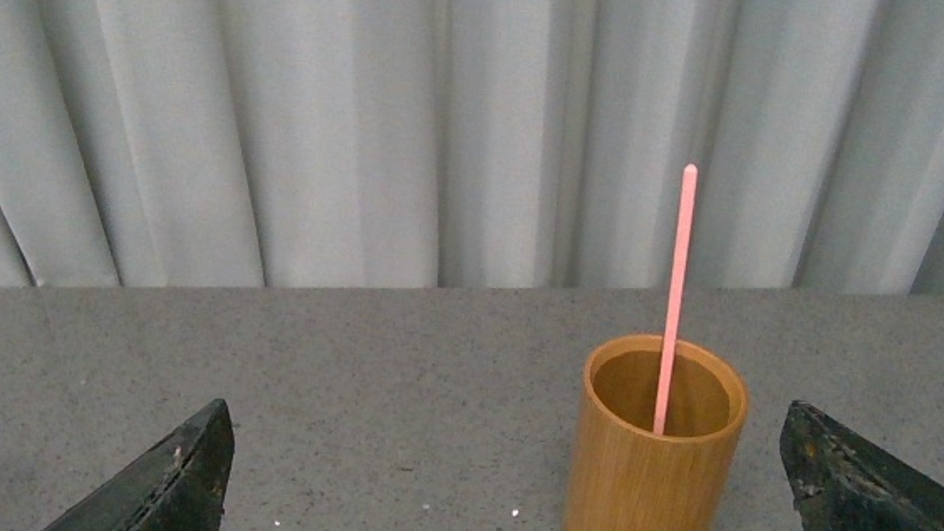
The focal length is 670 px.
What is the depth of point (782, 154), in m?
0.60
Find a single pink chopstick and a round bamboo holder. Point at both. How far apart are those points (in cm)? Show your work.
Single pink chopstick: at (673, 297), depth ≈ 36.2 cm
Round bamboo holder: at (653, 491), depth ≈ 32.4 cm
Difference in the image plane ≈ 9.6 cm
Depth difference = 36.2 - 32.4 = 3.8 cm
Straight-line distance = sqrt(difference in the image plane^2 + depth difference^2) = sqrt(9.6^2 + 3.8^2) = 10.3 cm
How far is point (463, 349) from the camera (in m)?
0.57
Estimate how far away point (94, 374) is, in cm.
54.3
